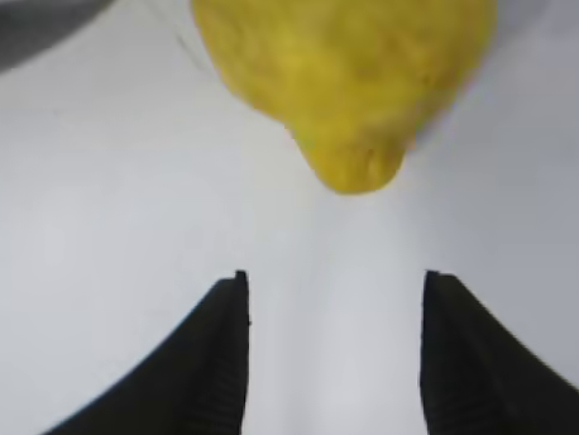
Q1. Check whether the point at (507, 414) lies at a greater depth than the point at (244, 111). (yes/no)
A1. no

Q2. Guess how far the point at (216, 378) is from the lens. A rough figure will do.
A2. 9 cm

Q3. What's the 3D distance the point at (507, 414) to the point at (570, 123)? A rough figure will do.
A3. 14 cm

